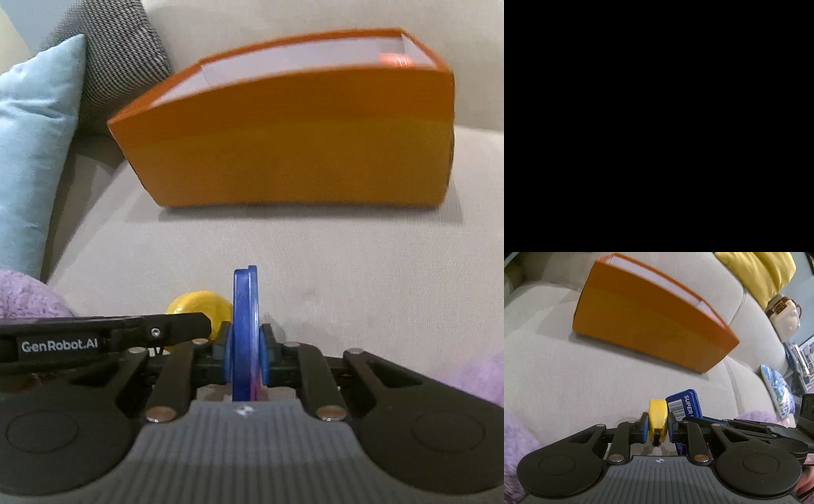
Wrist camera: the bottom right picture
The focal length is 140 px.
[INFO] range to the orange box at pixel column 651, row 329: 207 mm
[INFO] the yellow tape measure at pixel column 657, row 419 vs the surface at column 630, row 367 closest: The yellow tape measure at pixel column 657, row 419
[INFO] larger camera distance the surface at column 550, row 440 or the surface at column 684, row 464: The surface at column 550, row 440
